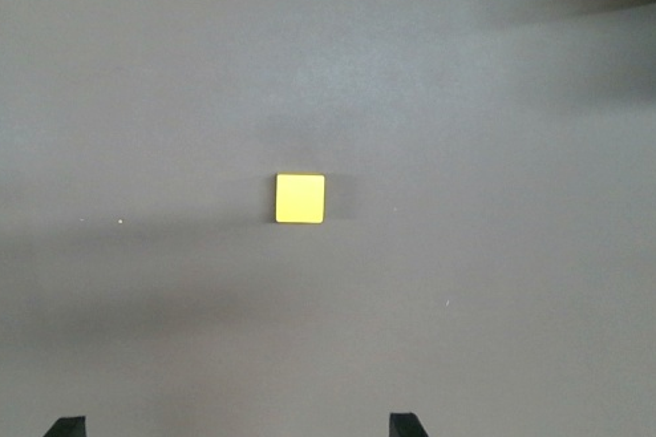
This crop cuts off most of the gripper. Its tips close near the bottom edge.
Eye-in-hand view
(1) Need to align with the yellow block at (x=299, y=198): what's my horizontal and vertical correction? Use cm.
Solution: Right: 4.2 cm and up: 5.6 cm.
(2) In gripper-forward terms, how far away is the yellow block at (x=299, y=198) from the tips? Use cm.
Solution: Roughly 38.3 cm.
